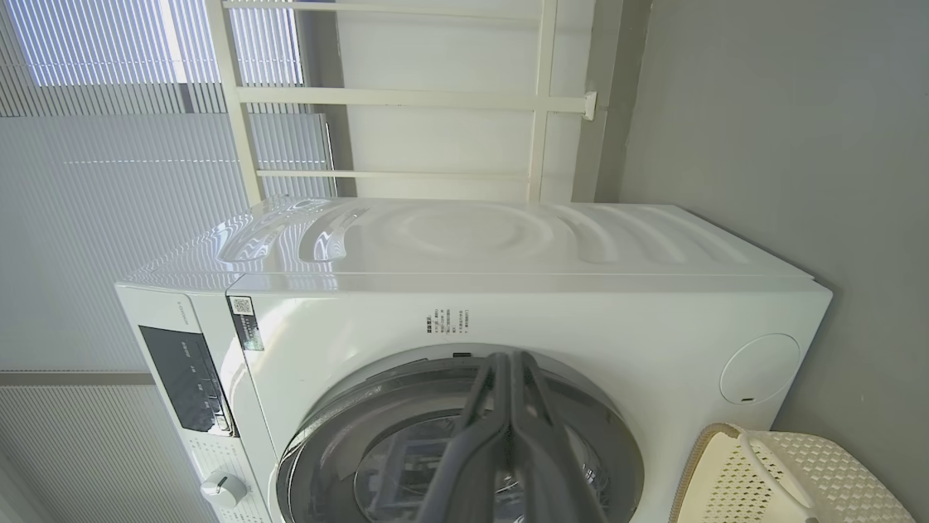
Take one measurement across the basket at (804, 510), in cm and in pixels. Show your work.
Physical size ≈ 25.9 cm
Edge pixels: (672, 510), (906, 510)
Size in pixels = 906 − 672 = 234 px
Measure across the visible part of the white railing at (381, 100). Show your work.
Physical size ≈ 84.9 cm
Edge pixels: (226, 102), (595, 98)
Size in pixels = √((595 − 226)² + (102 − 98)²) = 369 px
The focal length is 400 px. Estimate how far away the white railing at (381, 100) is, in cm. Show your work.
Distance = focal length × physical size / size in pixels = 400 × 84.9 / 369 = 92.0 cm
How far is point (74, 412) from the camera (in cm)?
130.4
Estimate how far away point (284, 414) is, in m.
0.459
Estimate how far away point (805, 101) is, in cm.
49.7
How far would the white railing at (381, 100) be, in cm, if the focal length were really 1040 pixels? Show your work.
Distance = focal length × physical size / size in pixels = 1040 × 84.9 / 369 = 239.3 cm
